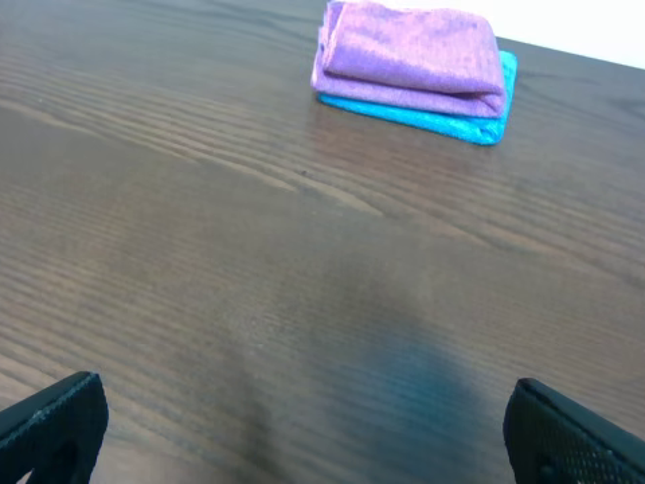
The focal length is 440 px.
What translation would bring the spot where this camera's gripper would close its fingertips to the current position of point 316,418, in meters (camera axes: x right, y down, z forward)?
(0.002, 0.050, 0.113)

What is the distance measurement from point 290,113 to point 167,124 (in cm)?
10.2

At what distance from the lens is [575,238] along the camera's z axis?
0.31 m

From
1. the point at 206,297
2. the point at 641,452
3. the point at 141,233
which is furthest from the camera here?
the point at 141,233

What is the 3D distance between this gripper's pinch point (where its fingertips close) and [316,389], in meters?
0.13

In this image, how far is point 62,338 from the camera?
21.8 cm

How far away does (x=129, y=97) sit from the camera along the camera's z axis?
1.185 feet

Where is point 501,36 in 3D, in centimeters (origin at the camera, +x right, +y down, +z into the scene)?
(21.2, -24.4, 52.5)

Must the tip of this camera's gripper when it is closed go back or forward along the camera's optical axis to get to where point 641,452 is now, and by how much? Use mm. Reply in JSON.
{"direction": "back", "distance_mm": 30}

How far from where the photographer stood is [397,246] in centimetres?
28.6

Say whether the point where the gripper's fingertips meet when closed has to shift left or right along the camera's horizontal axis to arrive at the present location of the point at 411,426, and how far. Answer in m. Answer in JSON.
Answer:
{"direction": "right", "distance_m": 0.048}

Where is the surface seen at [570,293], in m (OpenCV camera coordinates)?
(0.154, 0.032, 0.277)

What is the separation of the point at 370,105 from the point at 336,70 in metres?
0.04

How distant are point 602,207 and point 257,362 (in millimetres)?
283

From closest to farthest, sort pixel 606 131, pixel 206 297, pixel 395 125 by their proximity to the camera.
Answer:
pixel 206 297 → pixel 395 125 → pixel 606 131

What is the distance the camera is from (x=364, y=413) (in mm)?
212

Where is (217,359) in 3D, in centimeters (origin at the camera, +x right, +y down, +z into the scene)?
(-5.4, 6.0, 22.1)

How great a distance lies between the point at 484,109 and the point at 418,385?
22.7cm

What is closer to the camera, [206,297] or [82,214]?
[206,297]

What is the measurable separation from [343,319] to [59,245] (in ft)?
0.57

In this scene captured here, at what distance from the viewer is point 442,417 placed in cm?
21.6

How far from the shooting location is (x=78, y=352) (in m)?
0.21

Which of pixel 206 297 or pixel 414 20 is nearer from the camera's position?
pixel 206 297

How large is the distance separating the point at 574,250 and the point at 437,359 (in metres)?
0.14

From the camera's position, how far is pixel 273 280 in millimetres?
258

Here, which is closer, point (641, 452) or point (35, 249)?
point (641, 452)

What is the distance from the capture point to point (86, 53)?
1.312 ft
